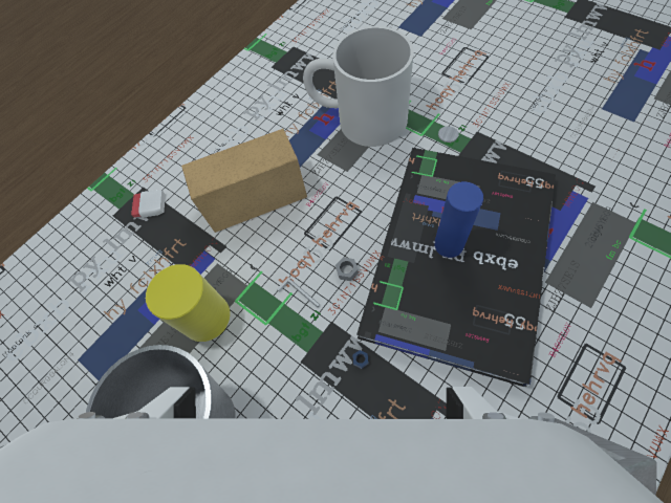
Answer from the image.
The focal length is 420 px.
depth from camera for the box located at 245,180
Answer in a sentence.
I'd say 392 mm.
If I'm looking through this camera, how far away is the nut located at 344,263? Tell me briefly.
Looks like 409 mm.
What's the z-distance of the hex key located at 299,289 from the camera? Tell me briefly.
Looks like 403 mm.
Going by depth from the camera, is the plug located at 148,203 the nearer one relative to the cylinder located at 188,303? Return a boolean.
false
Estimate how far from the lens the book located at 471,287 is. Tell me briefly.
378 mm, roughly.
